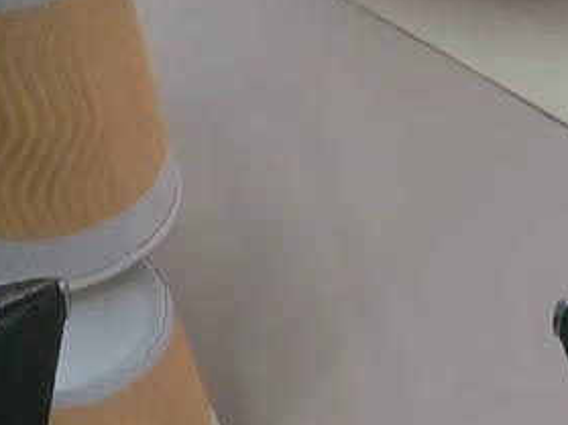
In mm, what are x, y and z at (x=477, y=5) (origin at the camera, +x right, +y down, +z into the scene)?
(106, -114, 453)

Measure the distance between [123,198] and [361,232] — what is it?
0.156 metres

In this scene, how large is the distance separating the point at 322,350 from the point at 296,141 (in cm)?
11.7

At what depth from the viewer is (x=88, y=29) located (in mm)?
175

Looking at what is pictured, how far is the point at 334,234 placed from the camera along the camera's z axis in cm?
33.8

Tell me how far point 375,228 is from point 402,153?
0.050 meters

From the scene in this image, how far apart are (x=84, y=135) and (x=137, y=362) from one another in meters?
0.059

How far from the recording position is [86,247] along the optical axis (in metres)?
0.201

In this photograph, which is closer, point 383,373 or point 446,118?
point 383,373

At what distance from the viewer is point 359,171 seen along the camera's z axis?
1.195ft

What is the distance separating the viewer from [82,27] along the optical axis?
174 mm

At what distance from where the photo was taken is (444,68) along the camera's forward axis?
0.417m

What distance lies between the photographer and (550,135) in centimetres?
38.2

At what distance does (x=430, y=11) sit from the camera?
0.450m

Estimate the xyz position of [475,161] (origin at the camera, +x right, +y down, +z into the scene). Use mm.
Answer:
(87, -23, 370)

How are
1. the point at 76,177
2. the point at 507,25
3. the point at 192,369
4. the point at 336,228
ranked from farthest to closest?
the point at 507,25, the point at 336,228, the point at 192,369, the point at 76,177

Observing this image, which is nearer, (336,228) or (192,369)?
(192,369)

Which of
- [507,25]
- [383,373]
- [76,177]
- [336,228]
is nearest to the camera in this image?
[76,177]

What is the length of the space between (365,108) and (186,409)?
0.205 m

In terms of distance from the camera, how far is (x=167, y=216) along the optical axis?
21.8 cm

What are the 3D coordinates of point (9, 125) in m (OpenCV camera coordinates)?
(-0.060, -0.019, 0.177)

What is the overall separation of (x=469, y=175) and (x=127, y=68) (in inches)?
8.32

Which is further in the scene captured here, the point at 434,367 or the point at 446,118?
the point at 446,118
